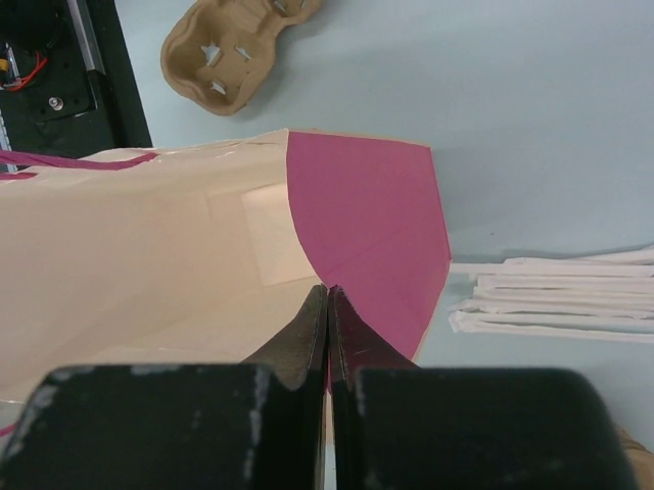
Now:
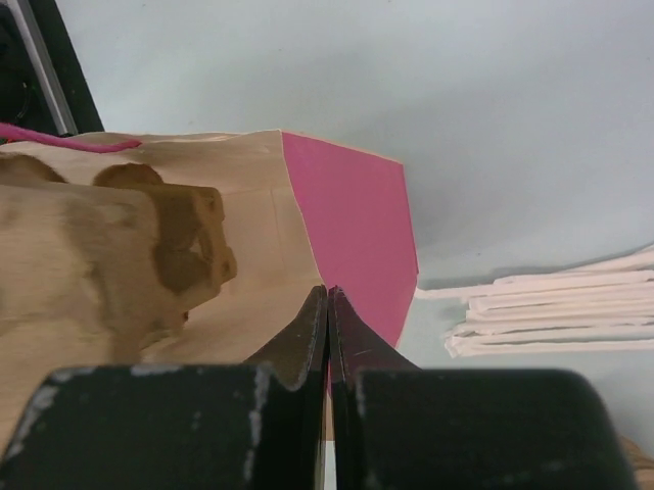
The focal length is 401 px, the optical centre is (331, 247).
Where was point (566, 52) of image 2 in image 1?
[603, 42]
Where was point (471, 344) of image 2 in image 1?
[474, 321]
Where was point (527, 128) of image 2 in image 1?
[555, 113]
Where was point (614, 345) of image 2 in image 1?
[613, 336]
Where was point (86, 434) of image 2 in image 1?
on the gripper
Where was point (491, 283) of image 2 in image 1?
[501, 262]
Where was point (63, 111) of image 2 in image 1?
[92, 47]
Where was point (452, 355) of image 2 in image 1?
[454, 330]
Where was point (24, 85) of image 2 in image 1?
[56, 14]
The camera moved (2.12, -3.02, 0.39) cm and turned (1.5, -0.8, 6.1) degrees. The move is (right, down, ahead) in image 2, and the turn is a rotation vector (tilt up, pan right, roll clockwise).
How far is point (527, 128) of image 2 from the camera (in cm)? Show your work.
In image 1: (555, 113)
Lens distortion: small
Corrected for the turn = (555, 113) rotated by (-1.5, 0.8, -6.1) degrees = (545, 100)
Disparity in y = 100 − 128 = -28 px
Pixels from centre = 100 − 247 = -147 px
Depth = (focal length × move down − pixels from centre × move ahead) / disparity = (401 × (-3.02) − (-147) × 0.39) / (-28) = (-1211.02 − (-57.33)) / (-28) = -1153.69 / (-28) = 41.2 cm
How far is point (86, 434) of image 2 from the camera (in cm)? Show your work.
In image 1: it moves with the camera, so can't triangulate
Depth ≈ 3.1 cm
